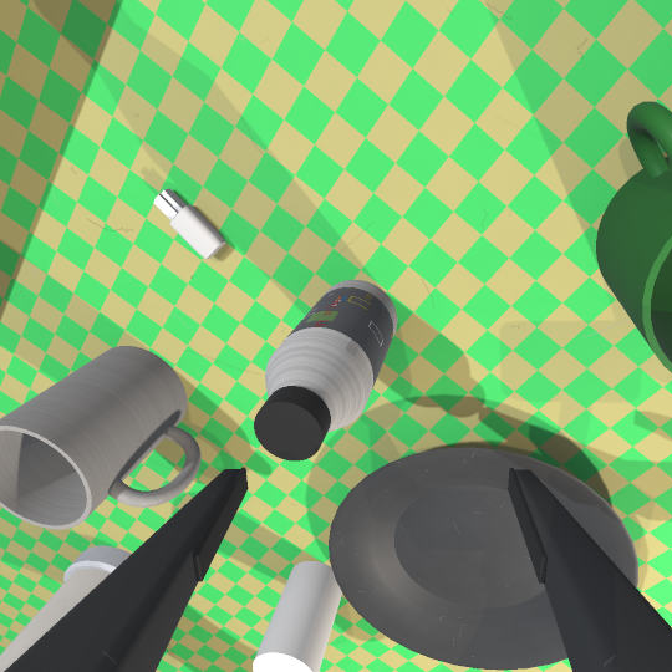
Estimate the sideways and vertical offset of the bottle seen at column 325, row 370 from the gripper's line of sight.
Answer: Left by 2.6 cm, up by 1.9 cm
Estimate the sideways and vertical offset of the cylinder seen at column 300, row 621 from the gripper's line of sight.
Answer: Left by 6.8 cm, down by 21.8 cm
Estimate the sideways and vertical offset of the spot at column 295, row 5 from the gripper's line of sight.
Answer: Left by 4.6 cm, up by 18.5 cm
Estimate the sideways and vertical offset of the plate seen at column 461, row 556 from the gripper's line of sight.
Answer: Right by 5.5 cm, down by 18.2 cm
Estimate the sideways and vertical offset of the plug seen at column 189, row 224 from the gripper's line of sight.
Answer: Left by 12.0 cm, up by 7.4 cm
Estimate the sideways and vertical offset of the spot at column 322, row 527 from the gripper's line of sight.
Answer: Left by 5.6 cm, down by 17.1 cm
